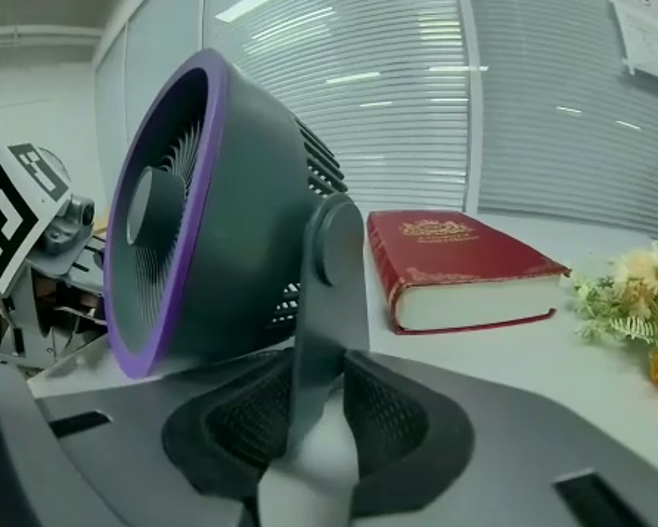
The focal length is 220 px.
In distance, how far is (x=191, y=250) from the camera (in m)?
0.06

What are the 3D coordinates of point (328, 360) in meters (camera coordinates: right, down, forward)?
(0.000, 0.048, 0.106)

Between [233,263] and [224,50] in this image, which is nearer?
[233,263]

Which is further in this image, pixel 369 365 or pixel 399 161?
pixel 399 161

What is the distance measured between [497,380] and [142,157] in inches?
11.95

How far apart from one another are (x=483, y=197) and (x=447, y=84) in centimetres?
34.4

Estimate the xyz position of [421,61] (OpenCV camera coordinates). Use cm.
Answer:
(27.8, -58.1, 47.5)

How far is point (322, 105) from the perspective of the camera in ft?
2.11

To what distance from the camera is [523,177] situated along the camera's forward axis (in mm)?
498

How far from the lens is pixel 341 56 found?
548mm

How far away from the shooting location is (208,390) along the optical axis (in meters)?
0.07

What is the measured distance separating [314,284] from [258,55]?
1.02m

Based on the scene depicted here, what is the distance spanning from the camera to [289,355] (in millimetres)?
97

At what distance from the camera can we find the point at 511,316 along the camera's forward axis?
17.3 centimetres

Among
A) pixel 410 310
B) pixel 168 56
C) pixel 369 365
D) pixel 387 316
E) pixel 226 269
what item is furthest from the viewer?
pixel 168 56

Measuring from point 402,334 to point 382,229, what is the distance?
0.17 metres

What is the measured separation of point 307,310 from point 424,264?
14.2 cm

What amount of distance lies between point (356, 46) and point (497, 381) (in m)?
0.86

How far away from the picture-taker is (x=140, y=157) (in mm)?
122

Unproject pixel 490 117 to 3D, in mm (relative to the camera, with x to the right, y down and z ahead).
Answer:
(460, -398, 470)

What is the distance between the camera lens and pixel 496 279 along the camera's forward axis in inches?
6.37

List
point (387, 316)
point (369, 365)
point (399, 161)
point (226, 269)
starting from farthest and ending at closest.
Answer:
point (399, 161)
point (387, 316)
point (369, 365)
point (226, 269)
